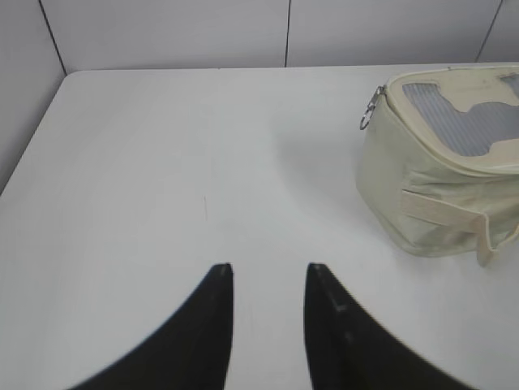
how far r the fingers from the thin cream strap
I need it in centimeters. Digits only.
24.2
